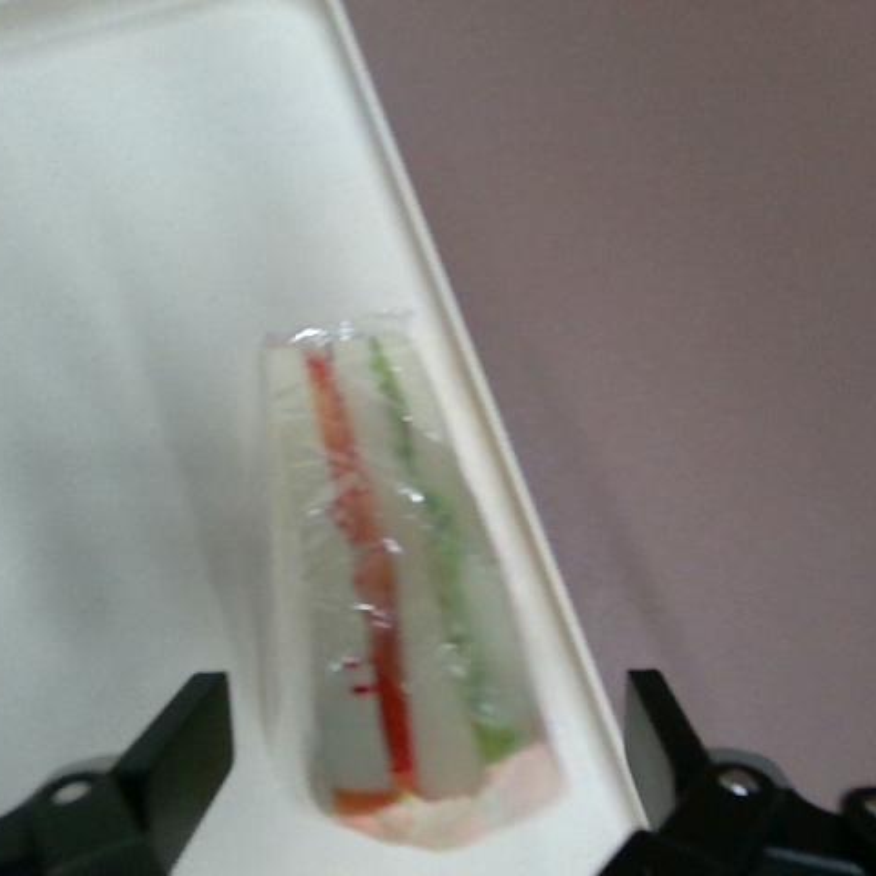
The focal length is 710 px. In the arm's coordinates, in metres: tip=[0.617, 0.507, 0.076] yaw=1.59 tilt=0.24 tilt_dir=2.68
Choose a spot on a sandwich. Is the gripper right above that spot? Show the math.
Sandwich: at (395, 610)
Where the gripper would land: (429, 648)
Gap right in the image ≈ -0.009 m
Gap up in the image ≈ 0.010 m
Image right, in the arm's axes = (cos(yaw), sin(yaw)) = (cos(1.59), sin(1.59)) = (-0.019, 1.000)
Image up, in the arm's axes = (-sin(yaw), cos(yaw)) = (-1.000, -0.019)
Move = gap right × image right + gap up × image up = -0.009 × (-0.019, 1.000) + 0.010 × (-1.000, -0.019) = (-0.010, -0.009) m
New position = tip + move = (0.617, 0.507) + (-0.010, -0.009) = (0.607, 0.498) m
Distance to move = √((-0.010)² + (-0.009)²) = 0.013 m
Lined up (within 0.02 m)? 0.013 < 0.02, so yes
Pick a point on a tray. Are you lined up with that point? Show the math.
Tray: at (90, 367)
Where the gripper would land: (429, 648)
Gap right in the image ≈ -0.109 m
Gap up in the image ≈ 0.085 m
Image right, in the arm's axes = (cos(yaw), sin(yaw)) = (cos(1.59), sin(1.59)) = (-0.019, 1.000)
Image up, in the arm's axes = (-sin(yaw), cos(yaw)) = (-1.000, -0.019)
Move = gap right × image right + gap up × image up = -0.109 × (-0.019, 1.000) + 0.085 × (-1.000, -0.019) = (-0.083, -0.111) m
New position = tip + move = (0.617, 0.507) + (-0.083, -0.111) = (0.534, 0.396) m
Distance to move = √((-0.083)² + (-0.111)²) = 0.139 m
Lined up (within 0.02 m)? 0.139 ≥ 0.02, so no
